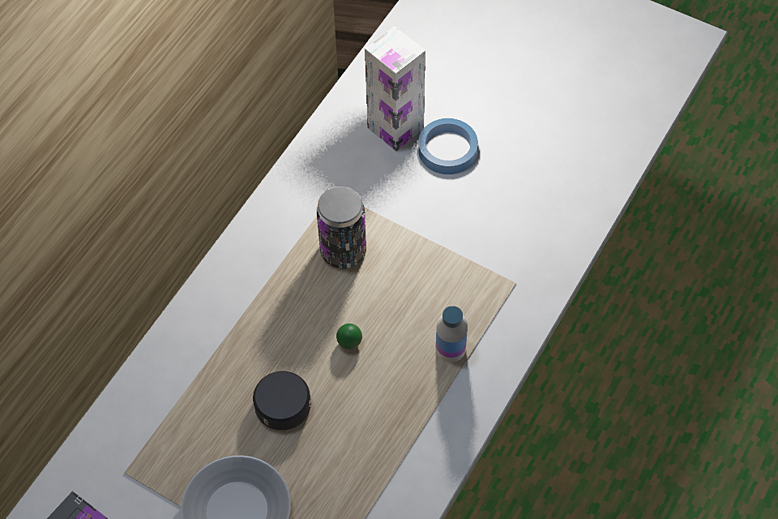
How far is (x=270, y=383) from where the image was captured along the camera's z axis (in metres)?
2.098

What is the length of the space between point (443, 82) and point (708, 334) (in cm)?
106.1

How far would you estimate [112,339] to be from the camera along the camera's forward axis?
281.2cm

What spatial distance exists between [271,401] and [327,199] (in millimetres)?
320

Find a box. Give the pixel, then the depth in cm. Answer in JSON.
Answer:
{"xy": [395, 87], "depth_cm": 222.1}

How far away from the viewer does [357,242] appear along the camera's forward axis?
2.190m

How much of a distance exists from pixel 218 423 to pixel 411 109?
1.988 feet

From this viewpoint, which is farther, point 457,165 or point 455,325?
point 457,165

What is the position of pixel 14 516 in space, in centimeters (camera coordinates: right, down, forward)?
(-54.1, 37.1, 203.1)

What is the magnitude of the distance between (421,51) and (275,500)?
731mm

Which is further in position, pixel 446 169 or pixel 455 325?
pixel 446 169

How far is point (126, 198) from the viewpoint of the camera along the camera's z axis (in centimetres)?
260.0

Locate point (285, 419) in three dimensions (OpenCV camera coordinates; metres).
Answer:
(-0.152, 0.235, 2.068)

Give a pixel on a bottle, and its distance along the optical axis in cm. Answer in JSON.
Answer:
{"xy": [451, 335], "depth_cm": 208.7}

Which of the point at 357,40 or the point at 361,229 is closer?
the point at 361,229

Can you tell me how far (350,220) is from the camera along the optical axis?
6.996 ft

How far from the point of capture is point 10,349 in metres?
2.460

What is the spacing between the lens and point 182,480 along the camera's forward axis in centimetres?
205.6

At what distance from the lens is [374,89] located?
2281mm
